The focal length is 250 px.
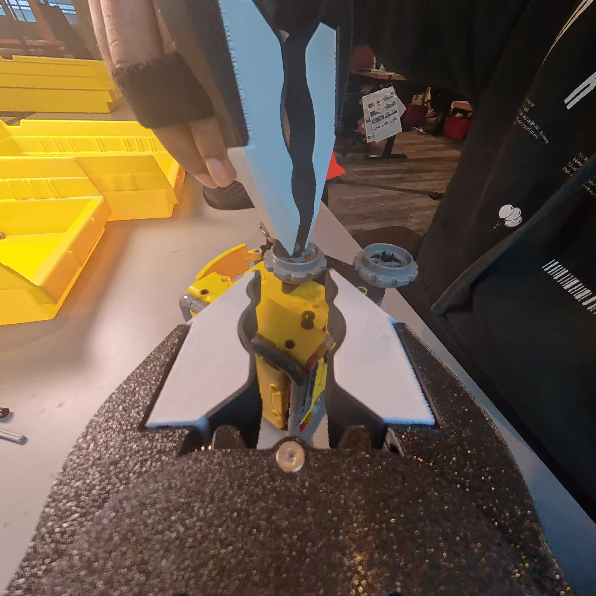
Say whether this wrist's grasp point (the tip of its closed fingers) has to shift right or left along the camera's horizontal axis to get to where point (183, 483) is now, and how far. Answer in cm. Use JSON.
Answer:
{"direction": "left", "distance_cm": 2.2}

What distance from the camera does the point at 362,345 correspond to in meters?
0.09

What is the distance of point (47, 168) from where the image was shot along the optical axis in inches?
13.03

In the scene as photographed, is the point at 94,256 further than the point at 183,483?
Yes

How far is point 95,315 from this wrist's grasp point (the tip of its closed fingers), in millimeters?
257

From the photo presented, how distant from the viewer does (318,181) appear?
0.442ft

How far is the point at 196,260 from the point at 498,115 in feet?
1.21

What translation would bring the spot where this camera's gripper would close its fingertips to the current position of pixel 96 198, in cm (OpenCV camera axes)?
(-29.0, -12.9, 20.7)

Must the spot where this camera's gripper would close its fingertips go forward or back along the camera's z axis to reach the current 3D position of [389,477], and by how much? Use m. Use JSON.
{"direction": "back", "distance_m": 0.104}

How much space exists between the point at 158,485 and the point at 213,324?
0.05m

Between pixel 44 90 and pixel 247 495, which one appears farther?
pixel 44 90

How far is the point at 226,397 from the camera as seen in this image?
67mm

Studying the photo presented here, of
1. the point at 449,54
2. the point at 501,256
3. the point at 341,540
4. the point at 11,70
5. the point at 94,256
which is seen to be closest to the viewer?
the point at 341,540

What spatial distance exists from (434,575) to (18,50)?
14.759 ft

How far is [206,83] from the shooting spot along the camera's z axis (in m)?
0.09

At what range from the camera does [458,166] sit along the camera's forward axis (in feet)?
0.89

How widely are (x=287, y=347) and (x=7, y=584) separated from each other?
20.5 centimetres

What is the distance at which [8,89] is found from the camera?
2.036 ft

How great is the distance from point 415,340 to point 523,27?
30.0 cm

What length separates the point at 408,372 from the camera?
2.97 inches

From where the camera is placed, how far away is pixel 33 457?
18.0cm

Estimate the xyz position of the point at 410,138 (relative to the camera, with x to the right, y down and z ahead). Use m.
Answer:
(1.812, -2.579, 4.038)

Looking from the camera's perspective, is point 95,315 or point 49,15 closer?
point 95,315

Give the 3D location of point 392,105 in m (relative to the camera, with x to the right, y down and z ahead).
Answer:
(1.004, -2.040, 2.648)

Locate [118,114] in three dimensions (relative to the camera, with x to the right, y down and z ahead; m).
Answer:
(-0.501, -0.513, 0.699)

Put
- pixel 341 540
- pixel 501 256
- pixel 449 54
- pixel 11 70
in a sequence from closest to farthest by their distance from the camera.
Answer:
pixel 341 540 < pixel 501 256 < pixel 449 54 < pixel 11 70

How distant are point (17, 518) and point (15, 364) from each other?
0.14 m
